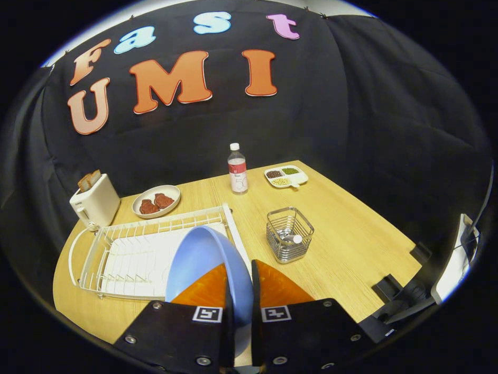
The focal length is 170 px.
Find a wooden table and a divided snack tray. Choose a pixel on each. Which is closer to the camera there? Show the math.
Wooden table: pixel (352, 242), depth ≈ 34.8 cm
Divided snack tray: pixel (286, 176), depth ≈ 64.5 cm
Comparison: 34.8 < 64.5
Closer: wooden table
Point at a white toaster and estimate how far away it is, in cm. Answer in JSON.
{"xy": [94, 202], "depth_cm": 40.9}
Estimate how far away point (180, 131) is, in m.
0.676
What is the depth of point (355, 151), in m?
0.775
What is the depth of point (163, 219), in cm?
40.3
